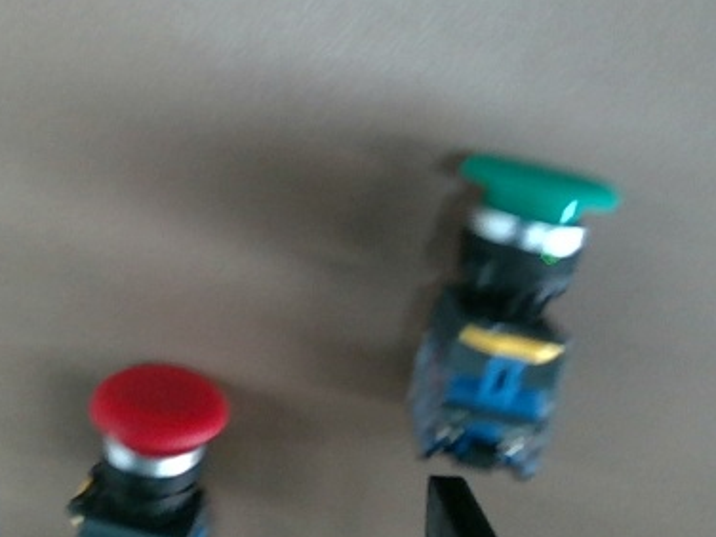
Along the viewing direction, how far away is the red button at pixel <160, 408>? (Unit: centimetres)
20.9 cm
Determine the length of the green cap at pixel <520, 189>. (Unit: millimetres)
36 mm
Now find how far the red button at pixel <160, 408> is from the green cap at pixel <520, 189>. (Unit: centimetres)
11.4 cm
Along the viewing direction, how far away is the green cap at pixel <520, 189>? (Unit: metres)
0.179 m
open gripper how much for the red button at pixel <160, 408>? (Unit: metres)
0.039 m
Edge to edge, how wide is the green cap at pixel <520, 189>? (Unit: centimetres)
1.4 cm
